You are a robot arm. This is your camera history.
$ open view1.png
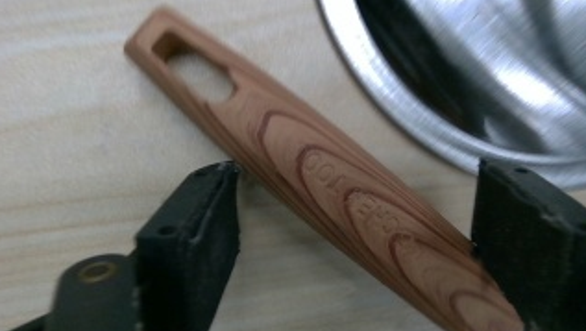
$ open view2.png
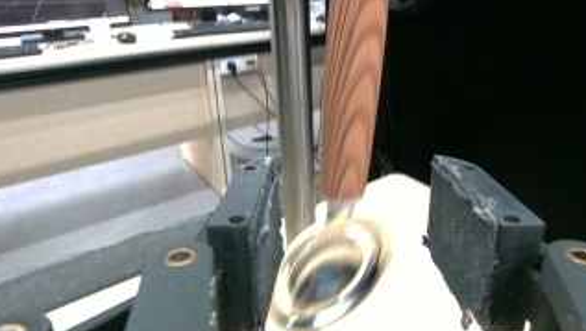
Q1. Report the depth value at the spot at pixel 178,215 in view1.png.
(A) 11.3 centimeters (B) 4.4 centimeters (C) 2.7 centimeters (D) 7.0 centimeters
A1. D

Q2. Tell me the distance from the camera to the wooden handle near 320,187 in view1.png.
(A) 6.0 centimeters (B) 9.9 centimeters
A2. B

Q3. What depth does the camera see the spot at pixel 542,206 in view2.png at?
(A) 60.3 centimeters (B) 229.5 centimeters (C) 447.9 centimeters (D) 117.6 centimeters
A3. D

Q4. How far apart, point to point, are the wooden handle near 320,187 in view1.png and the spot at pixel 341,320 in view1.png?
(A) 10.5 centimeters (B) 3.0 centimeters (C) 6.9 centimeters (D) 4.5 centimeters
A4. D

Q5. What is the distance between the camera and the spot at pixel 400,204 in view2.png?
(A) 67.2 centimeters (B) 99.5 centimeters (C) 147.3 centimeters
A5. A

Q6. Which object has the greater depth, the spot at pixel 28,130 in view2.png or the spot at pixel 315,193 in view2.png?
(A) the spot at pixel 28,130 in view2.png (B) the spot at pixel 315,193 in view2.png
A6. A

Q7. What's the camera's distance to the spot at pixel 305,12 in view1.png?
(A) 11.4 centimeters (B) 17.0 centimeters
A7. A

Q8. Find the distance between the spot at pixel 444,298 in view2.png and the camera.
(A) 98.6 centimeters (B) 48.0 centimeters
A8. B

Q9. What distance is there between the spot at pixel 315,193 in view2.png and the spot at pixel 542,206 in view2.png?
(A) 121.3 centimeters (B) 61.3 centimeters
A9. A

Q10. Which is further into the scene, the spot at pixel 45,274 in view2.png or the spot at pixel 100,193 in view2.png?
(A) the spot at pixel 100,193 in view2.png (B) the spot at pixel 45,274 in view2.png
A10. A

